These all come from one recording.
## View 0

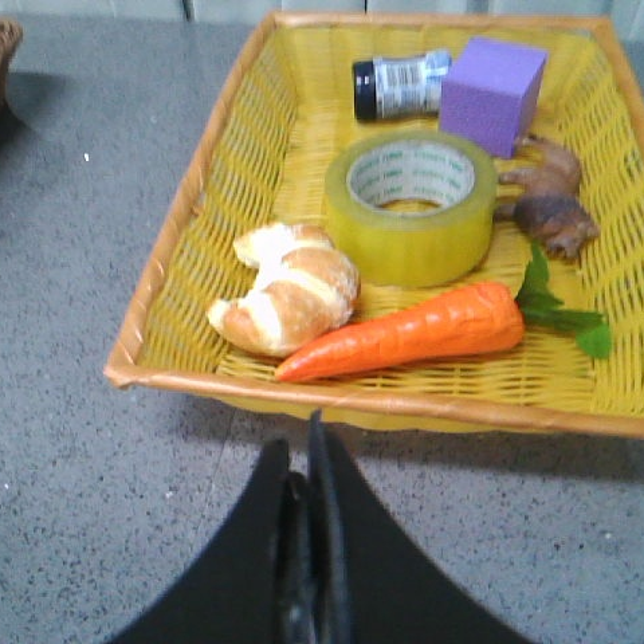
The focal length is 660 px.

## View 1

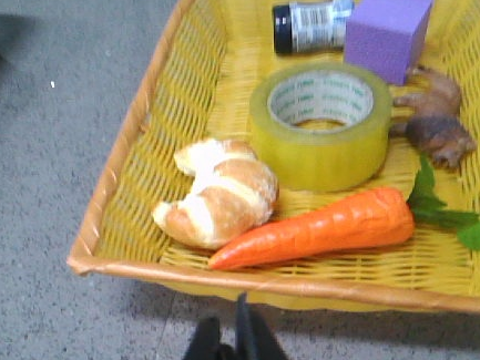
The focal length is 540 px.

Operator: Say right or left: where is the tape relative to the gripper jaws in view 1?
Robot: right
